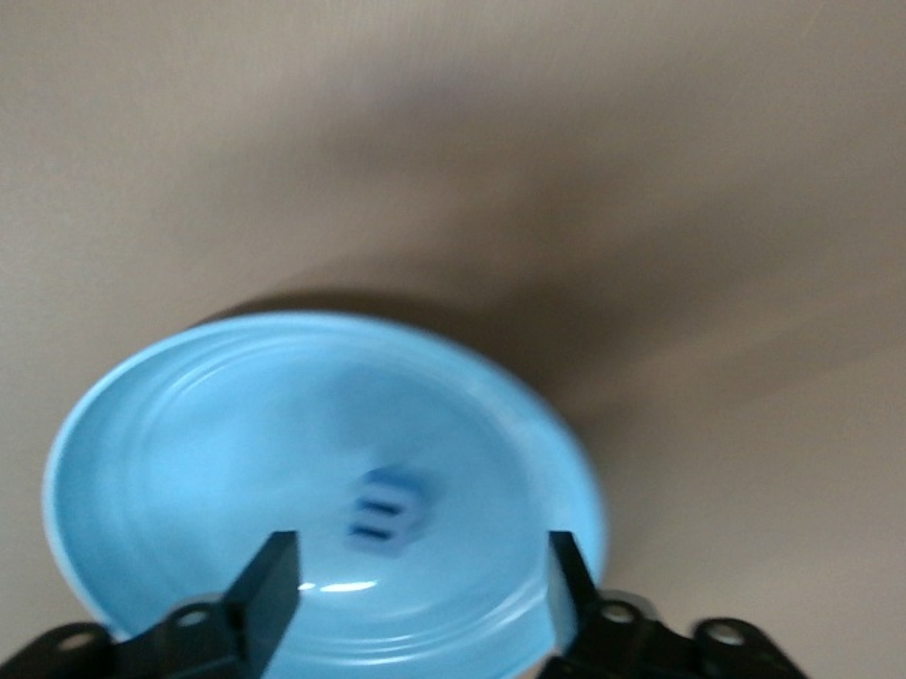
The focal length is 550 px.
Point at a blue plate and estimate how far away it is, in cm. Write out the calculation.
Location: (170, 466)
Endpoints: (44, 496), (599, 496)
Span in pixels = 599 - 44 = 555 px
True span: about 18.6 cm
Depth = focal length * true span / span in pixels = 550 * 18.6 / 555 = 18.4 cm
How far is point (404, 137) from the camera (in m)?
0.16
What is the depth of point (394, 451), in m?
0.20
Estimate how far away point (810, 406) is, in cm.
19.8
